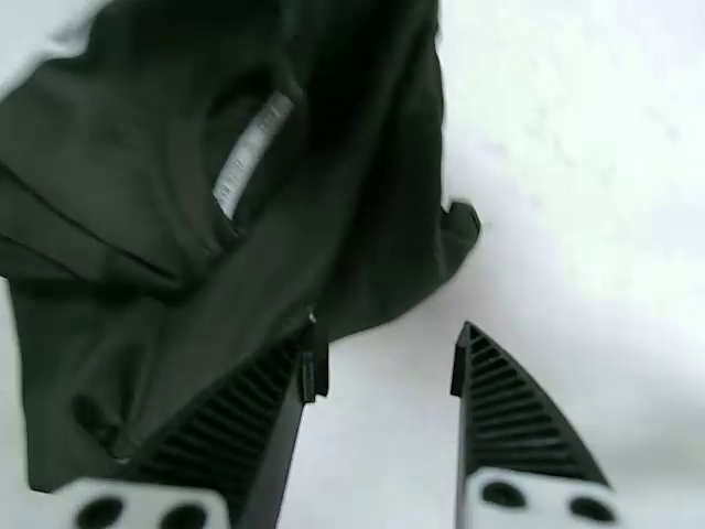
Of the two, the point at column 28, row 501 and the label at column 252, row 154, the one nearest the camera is the label at column 252, row 154.
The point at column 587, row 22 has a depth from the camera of 9.4 inches.
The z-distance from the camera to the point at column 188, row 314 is 9.8 inches.
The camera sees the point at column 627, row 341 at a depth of 10.1 inches.
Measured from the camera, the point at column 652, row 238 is 9.8 inches away.
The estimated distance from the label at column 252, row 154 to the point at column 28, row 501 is 9.6 inches.
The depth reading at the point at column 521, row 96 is 9.6 inches.
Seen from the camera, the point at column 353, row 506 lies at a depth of 10.9 inches.
